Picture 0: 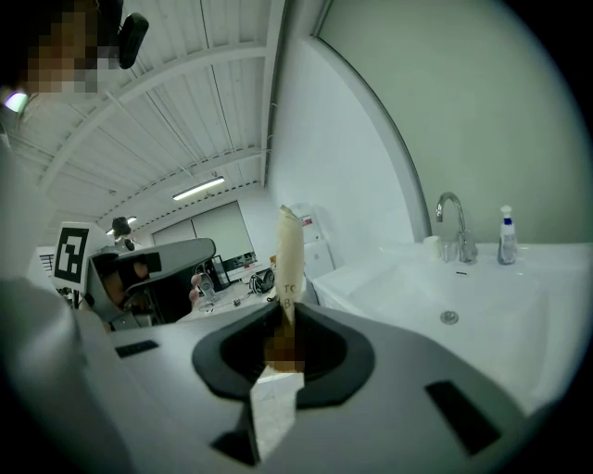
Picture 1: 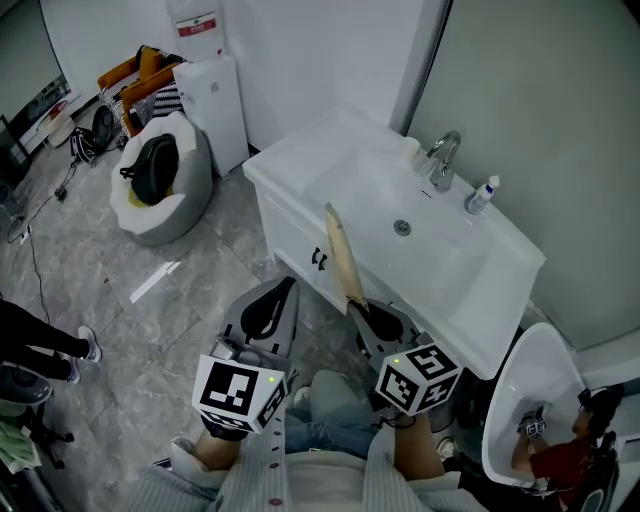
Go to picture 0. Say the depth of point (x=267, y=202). Approx. 432.4cm.
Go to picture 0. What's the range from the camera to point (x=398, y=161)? Approx. 54.6cm.
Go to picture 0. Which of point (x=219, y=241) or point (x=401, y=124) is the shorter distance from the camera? Point (x=401, y=124).
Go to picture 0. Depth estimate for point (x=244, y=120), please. Approx. 167.1cm.
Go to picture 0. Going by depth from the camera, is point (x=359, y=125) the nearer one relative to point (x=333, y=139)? Yep.
